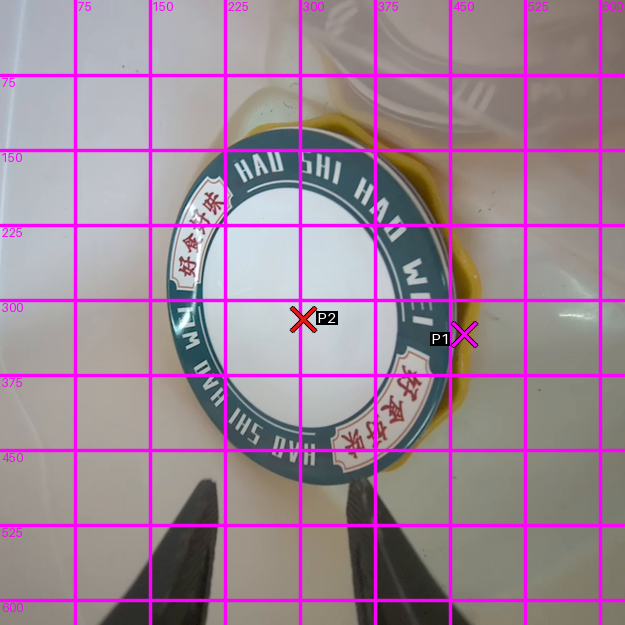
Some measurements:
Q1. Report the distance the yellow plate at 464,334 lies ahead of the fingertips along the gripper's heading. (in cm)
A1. 7.1 cm

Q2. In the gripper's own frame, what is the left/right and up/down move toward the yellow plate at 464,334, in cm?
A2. 8.4 cm right, 0.3 cm up

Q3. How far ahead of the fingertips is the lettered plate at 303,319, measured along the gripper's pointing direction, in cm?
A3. 11.9 cm

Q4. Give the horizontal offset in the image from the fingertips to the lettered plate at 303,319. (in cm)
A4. 1.6 cm right

